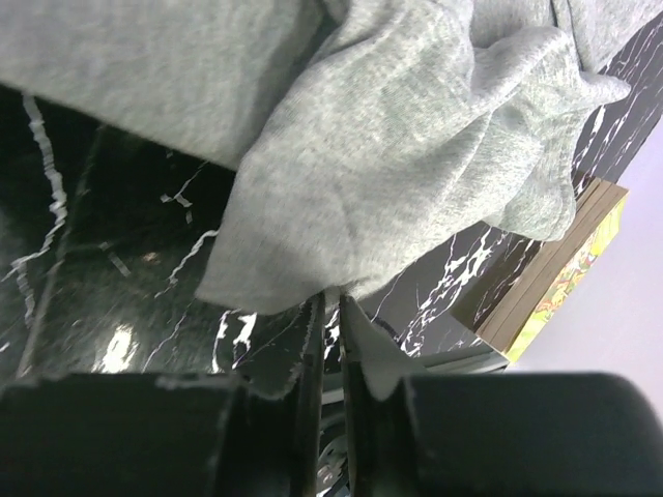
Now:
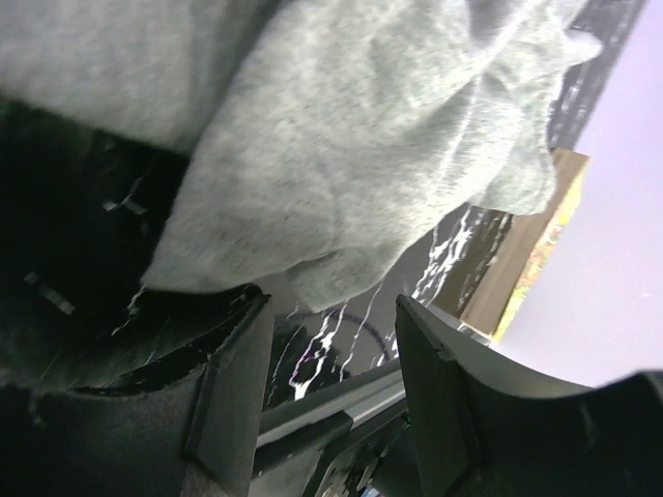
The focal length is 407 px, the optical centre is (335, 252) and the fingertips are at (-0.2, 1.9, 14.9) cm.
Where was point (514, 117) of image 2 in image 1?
[531, 149]
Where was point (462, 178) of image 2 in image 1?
[472, 201]
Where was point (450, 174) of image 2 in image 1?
[459, 196]
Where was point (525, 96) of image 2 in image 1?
[552, 130]
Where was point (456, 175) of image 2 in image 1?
[465, 198]
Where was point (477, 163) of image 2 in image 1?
[488, 188]
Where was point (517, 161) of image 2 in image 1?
[536, 189]
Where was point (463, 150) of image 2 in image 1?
[475, 176]
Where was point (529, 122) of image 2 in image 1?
[555, 154]
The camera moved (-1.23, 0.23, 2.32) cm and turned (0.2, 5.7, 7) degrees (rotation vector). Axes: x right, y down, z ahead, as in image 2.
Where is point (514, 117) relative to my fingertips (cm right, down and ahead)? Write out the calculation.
Same point in image 1: (531, 149)
Lens distortion: small
Corrected for the turn = (531, 149) rotated by (-0.2, -5.7, -7) degrees = (470, 135)
Disparity in x = 470 − 514 = -44 px
Pixels from centre = 470 − 335 = 135 px
Depth = (focal length × move right − pixels from centre × move ahead) / disparity = (407 × (-1.23) − 135 × 2.32) / (-44) = (-500.61 − 313.2) / (-44) = -813.81 / (-44) = 18.5 cm
Right of the camera = (x − centre x) × depth / focal length = (514 − 335) × 18.5 / 407 = 8.1 cm
Down from the camera = (y − centre y) × depth / focal length = (117 − 252) × 18.5 / 407 = -6.1 cm
Offset = (right, down, depth) − fingertips = (8.1, -6.1, 18.5) − (-0.2, 1.9, 14.9) = (8.3, -8.0, 3.6) cm
If I closed now, would that point be between the fingertips? no
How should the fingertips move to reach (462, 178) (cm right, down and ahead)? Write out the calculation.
Same point in image 1: (472, 201)
Lens distortion: small
Corrected for the turn = (472, 201) rotated by (-0.2, -5.7, -7) degrees = (421, 190)
Disparity in x = 421 − 462 = -41 px
Pixels from centre = 421 − 335 = 86 px
Depth = (focal length × move right − pixels from centre × move ahead) / disparity = (407 × (-1.23) − 86 × 2.32) / (-41) = (-500.61 − 199.52) / (-41) = -700.13 / (-41) = 17.1 cm
Right of the camera = (x − centre x) × depth / focal length = (462 − 335) × 17.1 / 407 = 5.3 cm
Down from the camera = (y − centre y) × depth / focal length = (178 − 252) × 17.1 / 407 = -3.1 cm
Offset = (right, down, depth) − fingertips = (5.3, -3.1, 17.1) − (-0.2, 1.9, 14.9) = (5.5, -5.0, 2.2) cm
If I closed now, would that point be between the fingertips? no
